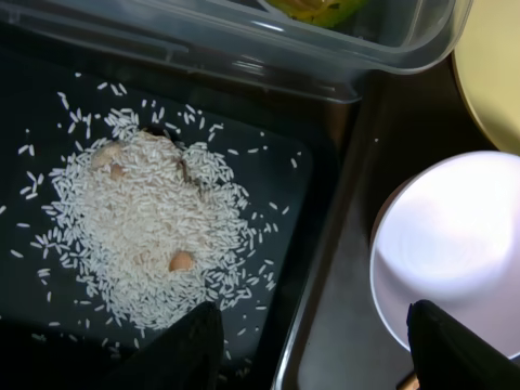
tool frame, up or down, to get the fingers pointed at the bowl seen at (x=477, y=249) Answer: down
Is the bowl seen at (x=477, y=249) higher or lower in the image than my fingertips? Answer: higher
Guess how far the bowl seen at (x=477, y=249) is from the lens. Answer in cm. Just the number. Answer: 23.3
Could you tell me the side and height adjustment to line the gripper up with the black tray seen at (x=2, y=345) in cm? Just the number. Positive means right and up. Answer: -18.9, -10.4
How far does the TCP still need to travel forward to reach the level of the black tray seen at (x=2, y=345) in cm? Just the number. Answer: 8.0
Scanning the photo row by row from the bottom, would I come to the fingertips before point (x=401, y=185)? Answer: yes
